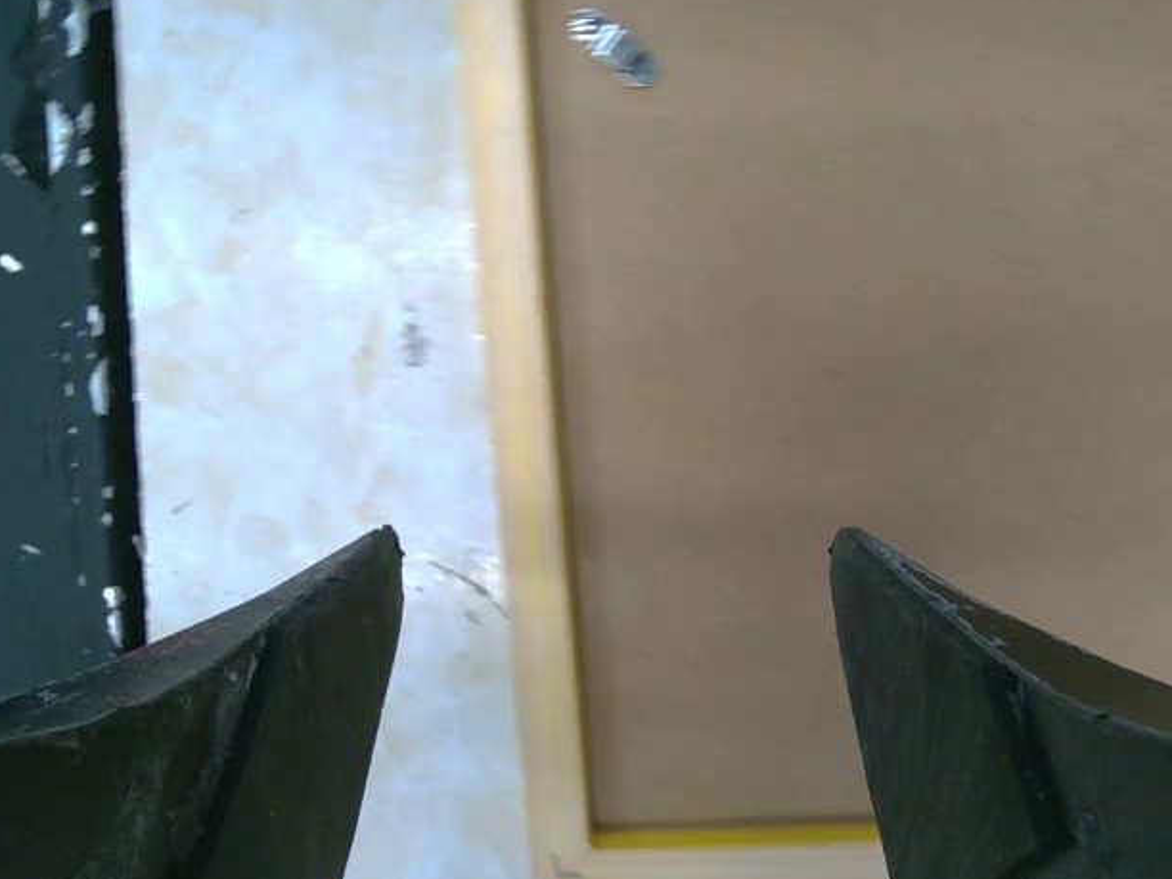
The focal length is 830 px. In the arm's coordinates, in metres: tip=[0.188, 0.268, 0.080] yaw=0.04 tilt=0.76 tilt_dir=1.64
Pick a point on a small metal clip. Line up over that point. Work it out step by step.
Small metal clip: at (617, 50)
Where the gripper would land: (629, 488)
Gap right in the image ≈ -0.003 m
Gap up in the image ≈ 0.108 m
Image right, in the arm's axes = (cos(yaw), sin(yaw)) = (cos(0.04), sin(0.04)) = (0.999, 0.040)
Image up, in the arm's axes = (-sin(yaw), cos(yaw)) = (-0.040, 0.999)
Move = gap right × image right + gap up × image up = -0.003 × (0.999, 0.040) + 0.108 × (-0.040, 0.999) = (-0.007, 0.108) m
Goal = tip + move = (0.188, 0.268) + (-0.007, 0.108) = (0.181, 0.376) m
Length of the move = √((-0.007)² + 0.108²) = 0.108 m
Lined up already (within 0.02 m)? 0.108 ≥ 0.02, so no
